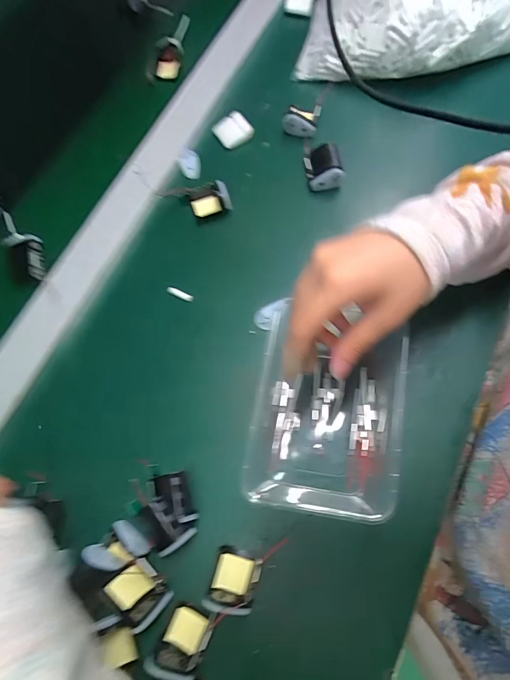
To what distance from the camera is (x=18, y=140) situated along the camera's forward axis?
80.7 cm

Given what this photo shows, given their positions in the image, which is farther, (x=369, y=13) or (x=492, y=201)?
(x=369, y=13)

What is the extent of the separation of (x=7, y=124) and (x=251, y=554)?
35.91 inches

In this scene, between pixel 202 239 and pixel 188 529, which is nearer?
pixel 188 529

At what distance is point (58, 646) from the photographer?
182 millimetres

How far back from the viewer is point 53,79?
746 mm

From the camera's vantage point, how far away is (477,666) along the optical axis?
174 mm

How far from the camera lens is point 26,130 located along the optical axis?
2.616 ft

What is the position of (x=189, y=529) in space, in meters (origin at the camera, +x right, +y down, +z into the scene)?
(-0.051, 0.155, 0.273)

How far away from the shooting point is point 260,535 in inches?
11.04

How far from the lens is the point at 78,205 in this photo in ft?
3.079

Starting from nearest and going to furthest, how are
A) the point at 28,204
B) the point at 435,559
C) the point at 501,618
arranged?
the point at 501,618, the point at 435,559, the point at 28,204

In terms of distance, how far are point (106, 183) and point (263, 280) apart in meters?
0.704

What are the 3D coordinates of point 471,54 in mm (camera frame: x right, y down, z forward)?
(257, -329, 418)

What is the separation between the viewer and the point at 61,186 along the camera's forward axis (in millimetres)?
901

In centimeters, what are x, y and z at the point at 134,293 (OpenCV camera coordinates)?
(-12.0, -4.3, 37.7)

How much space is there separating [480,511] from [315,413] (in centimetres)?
14.4

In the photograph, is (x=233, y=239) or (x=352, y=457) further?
(x=233, y=239)

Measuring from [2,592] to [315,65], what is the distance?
22.93 inches

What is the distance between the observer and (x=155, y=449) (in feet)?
1.047

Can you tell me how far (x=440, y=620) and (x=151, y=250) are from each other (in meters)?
0.416

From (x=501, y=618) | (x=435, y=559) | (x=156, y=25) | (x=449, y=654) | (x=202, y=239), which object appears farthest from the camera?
(x=156, y=25)

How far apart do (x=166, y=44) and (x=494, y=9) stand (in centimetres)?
39.1
